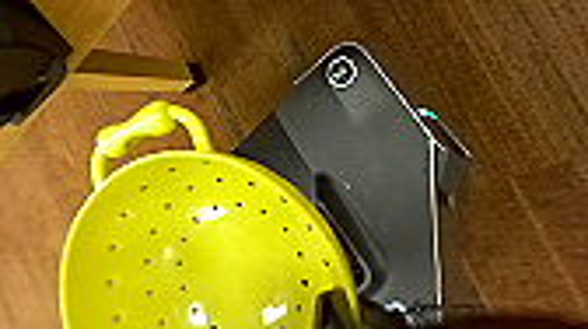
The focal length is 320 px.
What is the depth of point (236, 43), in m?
1.035
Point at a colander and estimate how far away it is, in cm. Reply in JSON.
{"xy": [204, 250], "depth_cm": 16.4}
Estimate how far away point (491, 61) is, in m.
0.718
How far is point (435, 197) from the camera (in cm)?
53.2
